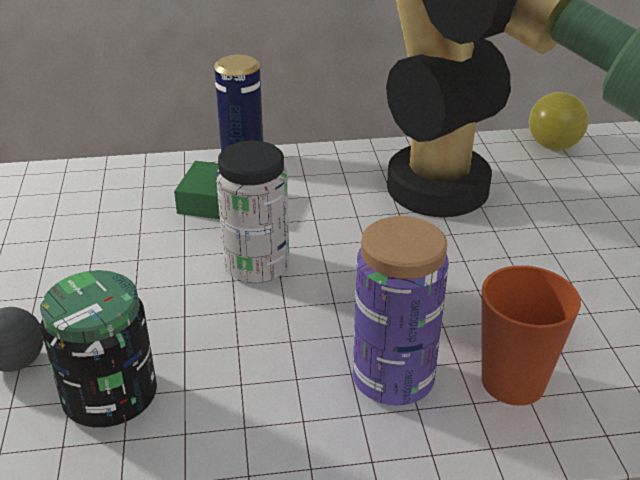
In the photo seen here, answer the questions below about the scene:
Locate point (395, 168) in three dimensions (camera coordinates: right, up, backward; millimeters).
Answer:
(87, 83, -923)

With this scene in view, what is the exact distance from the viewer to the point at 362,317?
632mm

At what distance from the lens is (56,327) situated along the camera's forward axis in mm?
593

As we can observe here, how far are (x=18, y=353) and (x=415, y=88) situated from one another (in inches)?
18.41

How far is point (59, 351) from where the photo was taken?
0.603m

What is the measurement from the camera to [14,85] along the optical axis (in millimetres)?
1279

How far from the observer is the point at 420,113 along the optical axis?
2.778ft

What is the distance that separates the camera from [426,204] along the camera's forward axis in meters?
0.893

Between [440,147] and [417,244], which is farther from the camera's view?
[440,147]

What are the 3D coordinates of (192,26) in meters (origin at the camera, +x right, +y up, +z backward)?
(-0.202, 0.338, -1.263)

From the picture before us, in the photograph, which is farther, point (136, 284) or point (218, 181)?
point (136, 284)

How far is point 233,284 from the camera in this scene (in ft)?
2.642

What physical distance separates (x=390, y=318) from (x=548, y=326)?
120 millimetres

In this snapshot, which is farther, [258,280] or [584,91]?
[584,91]

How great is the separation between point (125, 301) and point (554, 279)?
0.348 m

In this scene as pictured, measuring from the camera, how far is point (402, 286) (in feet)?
1.945

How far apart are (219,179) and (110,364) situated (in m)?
0.218

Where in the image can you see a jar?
(98, 348)
